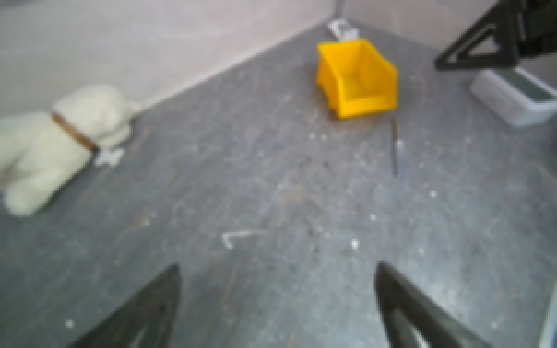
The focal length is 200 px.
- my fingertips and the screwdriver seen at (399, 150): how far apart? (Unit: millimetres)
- 375 millimetres
